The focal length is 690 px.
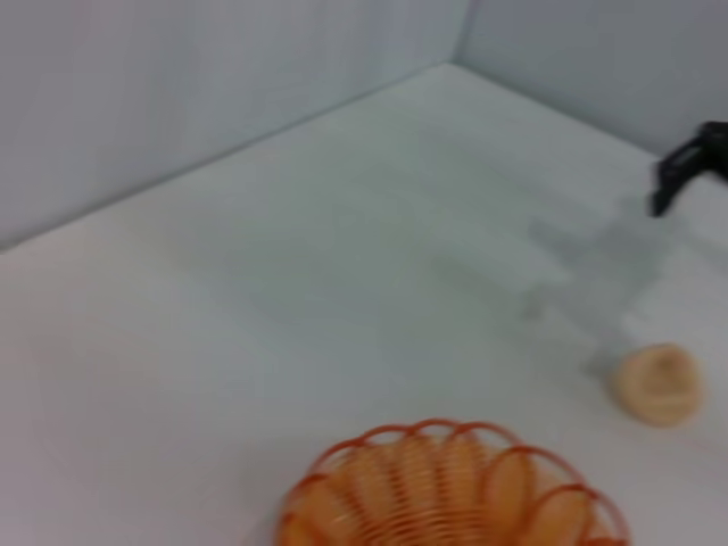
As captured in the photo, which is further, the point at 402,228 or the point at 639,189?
the point at 639,189

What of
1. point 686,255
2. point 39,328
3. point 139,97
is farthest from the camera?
point 686,255

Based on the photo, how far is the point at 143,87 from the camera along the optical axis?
507 mm

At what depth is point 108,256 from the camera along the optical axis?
1.612ft

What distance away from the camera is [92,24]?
0.441 metres

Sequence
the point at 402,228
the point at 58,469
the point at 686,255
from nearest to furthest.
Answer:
the point at 58,469 < the point at 402,228 < the point at 686,255

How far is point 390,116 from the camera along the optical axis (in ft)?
2.620

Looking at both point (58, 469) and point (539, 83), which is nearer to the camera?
point (58, 469)

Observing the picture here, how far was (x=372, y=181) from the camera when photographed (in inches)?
26.40

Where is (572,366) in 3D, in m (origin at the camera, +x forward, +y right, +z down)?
(0.525, 0.163, 0.069)

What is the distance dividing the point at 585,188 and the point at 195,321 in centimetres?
49.7

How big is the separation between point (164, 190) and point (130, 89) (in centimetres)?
9.7

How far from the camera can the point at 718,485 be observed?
466 millimetres

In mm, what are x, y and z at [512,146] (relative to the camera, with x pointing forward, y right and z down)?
(819, 184, -153)

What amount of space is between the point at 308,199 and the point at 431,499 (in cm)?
31.8

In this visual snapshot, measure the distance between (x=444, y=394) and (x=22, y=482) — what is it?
0.256 m

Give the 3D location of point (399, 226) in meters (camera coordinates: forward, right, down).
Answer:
(0.619, 0.039, -0.044)

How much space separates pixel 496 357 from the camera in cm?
51.1

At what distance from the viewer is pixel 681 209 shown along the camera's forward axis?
79.8cm

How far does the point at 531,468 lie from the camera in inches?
15.60

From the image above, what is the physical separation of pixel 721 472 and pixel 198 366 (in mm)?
358

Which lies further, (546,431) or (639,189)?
(639,189)

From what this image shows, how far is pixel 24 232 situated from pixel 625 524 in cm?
43.6
